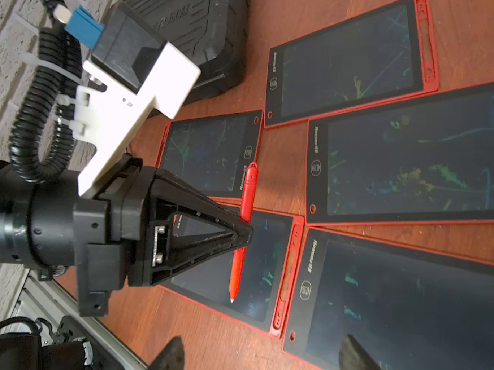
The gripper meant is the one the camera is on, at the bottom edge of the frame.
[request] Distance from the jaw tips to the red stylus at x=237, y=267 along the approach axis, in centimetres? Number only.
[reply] 11.8
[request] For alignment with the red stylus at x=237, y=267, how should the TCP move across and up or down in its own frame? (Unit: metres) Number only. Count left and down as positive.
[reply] 0.027, 0.055
